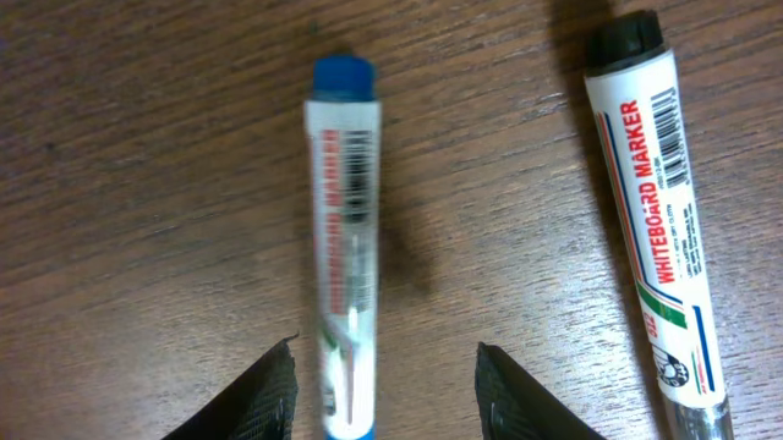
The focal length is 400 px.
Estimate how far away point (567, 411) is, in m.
0.062
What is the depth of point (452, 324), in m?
0.117
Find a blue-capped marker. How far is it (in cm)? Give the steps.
Pixel: (343, 245)
Edges: (315, 247), (377, 247)
Apparent size = 377 - 315 = 62 px
Real size ~ 1.5 cm
Depth = focal length * real size / apparent size = 400 * 1.5 / 62 = 9.7 cm
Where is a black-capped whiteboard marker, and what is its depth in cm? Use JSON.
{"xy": [656, 209], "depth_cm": 8.7}
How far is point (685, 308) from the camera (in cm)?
9.5
